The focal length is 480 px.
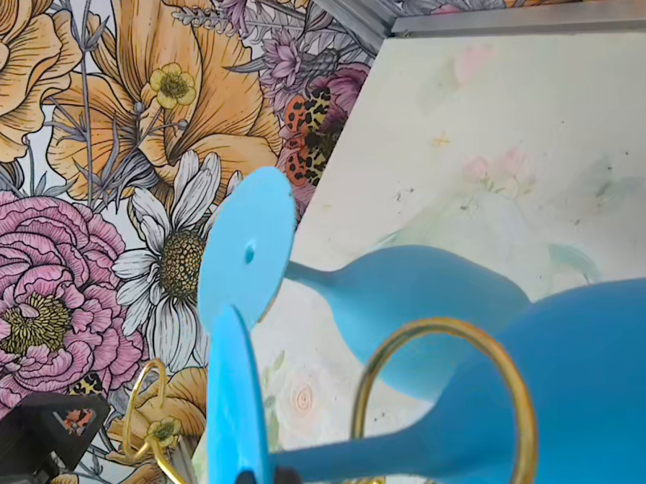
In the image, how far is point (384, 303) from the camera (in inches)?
9.30

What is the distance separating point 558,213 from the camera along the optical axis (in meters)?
0.448

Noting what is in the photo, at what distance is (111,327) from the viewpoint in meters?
0.711

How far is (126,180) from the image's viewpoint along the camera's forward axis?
2.148ft

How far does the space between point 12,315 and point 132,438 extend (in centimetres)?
28.3

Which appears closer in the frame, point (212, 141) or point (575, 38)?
point (575, 38)

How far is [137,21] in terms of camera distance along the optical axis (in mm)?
600

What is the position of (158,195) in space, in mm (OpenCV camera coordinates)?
(-245, -64, 685)

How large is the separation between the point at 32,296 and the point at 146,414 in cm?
27.1

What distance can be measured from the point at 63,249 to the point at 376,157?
0.450 meters

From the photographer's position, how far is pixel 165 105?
0.650 meters

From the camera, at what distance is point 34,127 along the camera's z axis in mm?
575

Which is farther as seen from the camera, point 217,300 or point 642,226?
point 642,226

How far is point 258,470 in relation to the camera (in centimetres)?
8.8

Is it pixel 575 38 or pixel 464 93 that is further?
pixel 464 93

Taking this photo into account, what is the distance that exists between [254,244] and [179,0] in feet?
1.765

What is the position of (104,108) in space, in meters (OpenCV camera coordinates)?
(-0.296, -0.167, 0.612)

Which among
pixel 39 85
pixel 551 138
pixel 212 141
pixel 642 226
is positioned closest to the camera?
pixel 642 226

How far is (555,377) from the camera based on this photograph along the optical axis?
131 millimetres

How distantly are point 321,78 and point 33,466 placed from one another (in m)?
0.611

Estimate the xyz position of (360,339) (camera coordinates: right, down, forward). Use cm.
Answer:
(1.6, 4.4, 24.0)

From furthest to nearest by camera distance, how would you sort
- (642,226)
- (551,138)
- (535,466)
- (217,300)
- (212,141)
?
(212,141)
(551,138)
(642,226)
(217,300)
(535,466)

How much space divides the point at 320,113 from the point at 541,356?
0.683 metres
